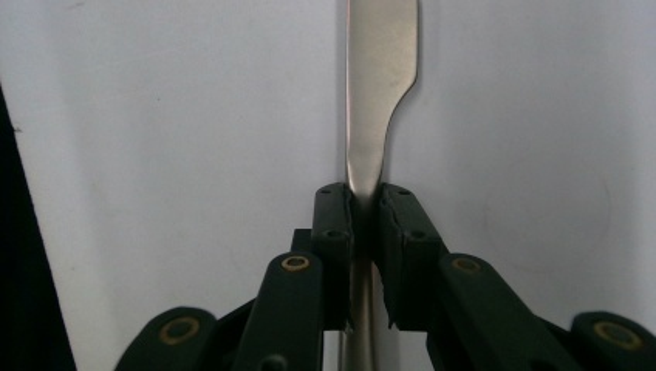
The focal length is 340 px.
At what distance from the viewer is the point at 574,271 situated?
0.109 meters

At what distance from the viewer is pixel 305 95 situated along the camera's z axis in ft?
0.343

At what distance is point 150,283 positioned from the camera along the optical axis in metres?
0.113

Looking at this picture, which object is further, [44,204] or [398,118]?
[44,204]

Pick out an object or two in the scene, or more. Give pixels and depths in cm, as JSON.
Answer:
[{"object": "knife", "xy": [379, 70], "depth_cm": 8.4}]

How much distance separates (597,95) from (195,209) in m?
0.131

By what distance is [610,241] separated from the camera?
10.8 cm

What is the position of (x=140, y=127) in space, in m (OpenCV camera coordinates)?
(-0.060, -0.019, 0.107)

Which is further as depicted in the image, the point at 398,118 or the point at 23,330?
the point at 23,330

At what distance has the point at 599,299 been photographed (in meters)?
0.110

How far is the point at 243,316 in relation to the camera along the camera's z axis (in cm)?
6.4

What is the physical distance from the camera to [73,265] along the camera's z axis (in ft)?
0.369

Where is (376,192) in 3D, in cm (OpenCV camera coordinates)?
(1.3, 0.2, 8.6)

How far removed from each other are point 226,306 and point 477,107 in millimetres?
104

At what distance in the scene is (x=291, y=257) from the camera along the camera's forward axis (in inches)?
2.63

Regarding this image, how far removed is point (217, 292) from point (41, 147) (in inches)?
2.92

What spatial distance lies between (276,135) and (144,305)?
0.241 ft
